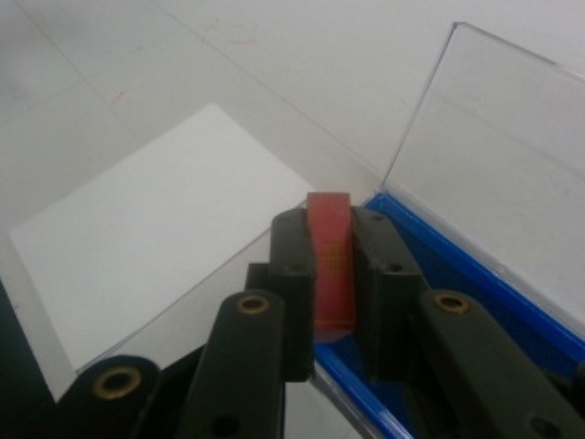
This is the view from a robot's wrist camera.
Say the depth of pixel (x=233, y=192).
0.230 m

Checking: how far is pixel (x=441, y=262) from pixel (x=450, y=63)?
0.164 m

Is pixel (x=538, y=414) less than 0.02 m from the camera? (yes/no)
no

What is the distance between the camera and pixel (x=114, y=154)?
0.257 m

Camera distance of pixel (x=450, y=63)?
0.275 m

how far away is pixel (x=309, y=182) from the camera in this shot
0.230 m

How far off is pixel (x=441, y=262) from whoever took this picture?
0.181 m

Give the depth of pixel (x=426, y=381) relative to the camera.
0.068 m

